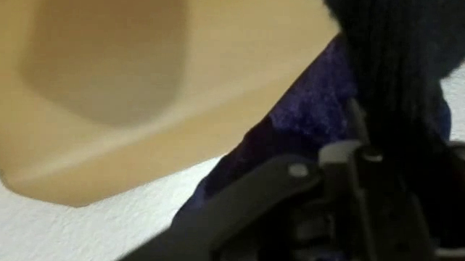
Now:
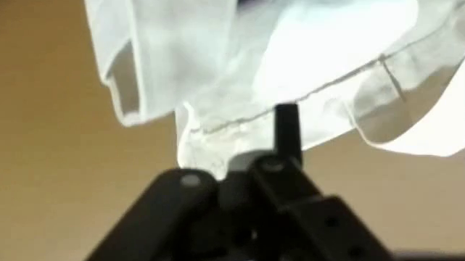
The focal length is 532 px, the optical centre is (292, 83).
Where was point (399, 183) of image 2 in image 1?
[313, 4]
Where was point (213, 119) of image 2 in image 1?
out of view
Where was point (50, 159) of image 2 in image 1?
[42, 12]
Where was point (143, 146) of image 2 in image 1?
out of view
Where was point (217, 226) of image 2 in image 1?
on the gripper
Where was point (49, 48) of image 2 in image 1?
out of view
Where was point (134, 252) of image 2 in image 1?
on the gripper
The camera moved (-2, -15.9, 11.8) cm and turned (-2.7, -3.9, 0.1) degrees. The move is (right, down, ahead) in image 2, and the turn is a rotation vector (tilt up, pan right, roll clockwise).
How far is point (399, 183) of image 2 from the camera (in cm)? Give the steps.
Same point in image 1: (313, 4)
Lens distortion: small
With the camera's turn undone = (313, 4) rotated by (2.7, 3.9, -0.1) degrees = (350, -22)
Parallax in y = -22 - 183 = -205 px
Pixels from centre = -22 - 83 = -105 px
Depth = (focal length * move down - pixels from centre * move ahead) / parallax = (532 * (-15.9) - (-105) * 11.8) / (-205) = (-8458.8 - (-1239)) / (-205) = -7219.8 / (-205) = 35.2 cm
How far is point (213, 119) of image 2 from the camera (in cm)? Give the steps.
Same point in image 1: out of view, so can't triangulate
Depth: about 32.8 cm
